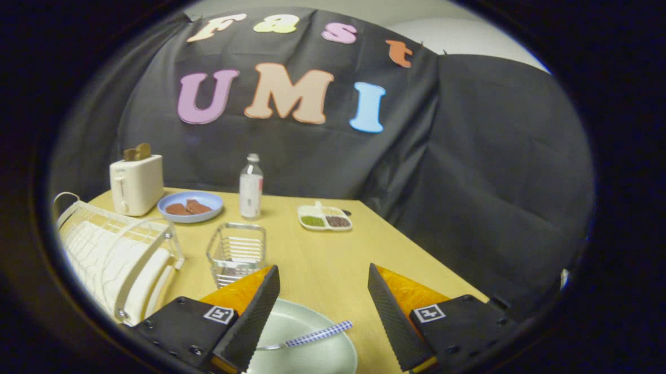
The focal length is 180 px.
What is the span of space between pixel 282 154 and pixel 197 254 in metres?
0.593

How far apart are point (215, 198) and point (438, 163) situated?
1054 mm

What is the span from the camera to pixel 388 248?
449mm

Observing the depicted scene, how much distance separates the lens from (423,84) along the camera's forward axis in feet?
2.760

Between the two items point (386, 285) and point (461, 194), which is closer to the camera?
point (386, 285)

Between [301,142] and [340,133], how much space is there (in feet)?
0.603

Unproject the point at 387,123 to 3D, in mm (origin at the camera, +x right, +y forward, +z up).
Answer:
(284, 880, 384)

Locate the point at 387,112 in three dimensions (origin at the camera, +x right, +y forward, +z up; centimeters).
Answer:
(28.1, 86.1, 44.8)

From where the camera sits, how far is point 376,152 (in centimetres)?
88.6

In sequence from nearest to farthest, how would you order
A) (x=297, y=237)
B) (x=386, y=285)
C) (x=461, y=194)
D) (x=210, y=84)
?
(x=386, y=285) → (x=297, y=237) → (x=210, y=84) → (x=461, y=194)

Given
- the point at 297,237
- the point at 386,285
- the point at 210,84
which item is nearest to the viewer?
the point at 386,285

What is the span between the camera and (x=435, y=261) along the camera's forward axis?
39.8 centimetres

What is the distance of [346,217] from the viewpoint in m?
0.592

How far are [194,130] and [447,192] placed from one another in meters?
1.247

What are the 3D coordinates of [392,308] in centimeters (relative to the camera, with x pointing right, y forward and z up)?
(3.4, 7.6, -7.5)

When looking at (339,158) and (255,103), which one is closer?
(255,103)

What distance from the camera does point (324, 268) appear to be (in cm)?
33.7

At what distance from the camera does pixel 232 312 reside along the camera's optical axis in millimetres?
57

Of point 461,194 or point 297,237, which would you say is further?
point 461,194

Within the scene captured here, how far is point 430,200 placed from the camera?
90.7cm

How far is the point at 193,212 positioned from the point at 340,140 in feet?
2.262

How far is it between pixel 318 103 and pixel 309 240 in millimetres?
658

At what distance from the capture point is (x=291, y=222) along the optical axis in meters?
0.522
